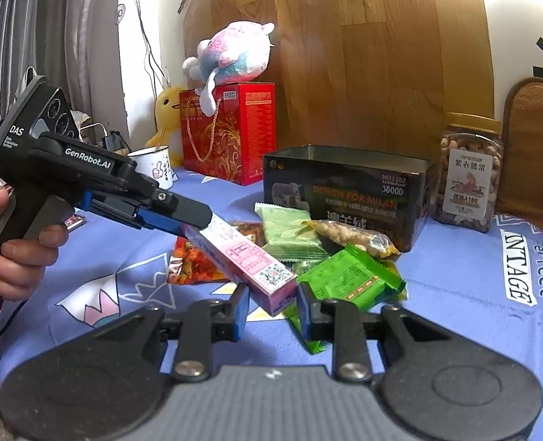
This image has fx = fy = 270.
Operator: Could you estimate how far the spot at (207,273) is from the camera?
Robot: 248 mm
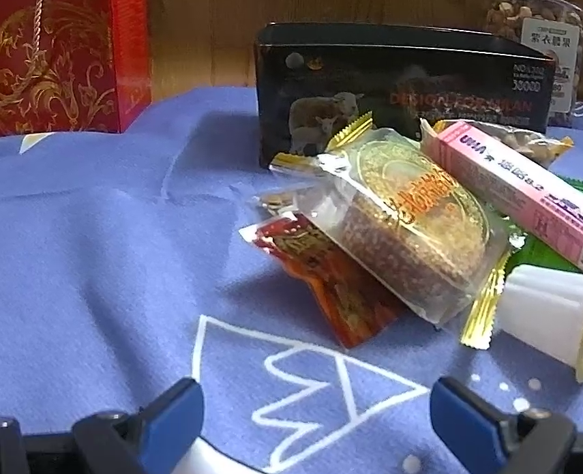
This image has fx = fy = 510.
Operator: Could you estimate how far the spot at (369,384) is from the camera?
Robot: 181 mm
